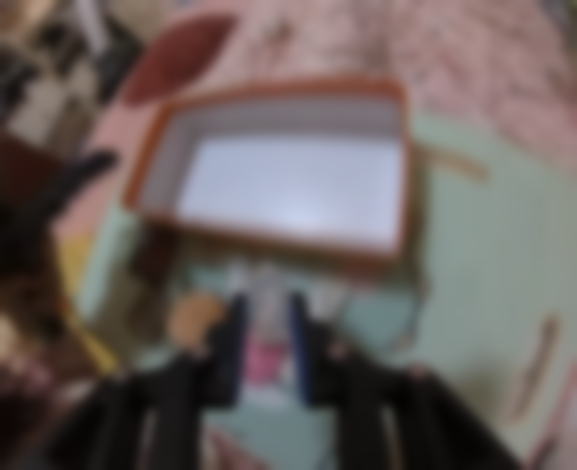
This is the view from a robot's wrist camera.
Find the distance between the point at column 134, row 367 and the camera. 234 millimeters
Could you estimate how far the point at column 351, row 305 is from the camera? 193 millimeters
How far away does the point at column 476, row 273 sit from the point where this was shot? 167 millimeters
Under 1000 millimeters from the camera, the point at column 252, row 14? Yes
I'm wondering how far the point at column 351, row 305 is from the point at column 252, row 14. 866 millimeters
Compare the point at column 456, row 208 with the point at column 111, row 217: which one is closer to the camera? The point at column 456, row 208
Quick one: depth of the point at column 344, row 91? 186 millimeters
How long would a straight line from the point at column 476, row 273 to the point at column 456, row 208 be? 55 millimeters
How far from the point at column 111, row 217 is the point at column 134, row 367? 207 millimeters
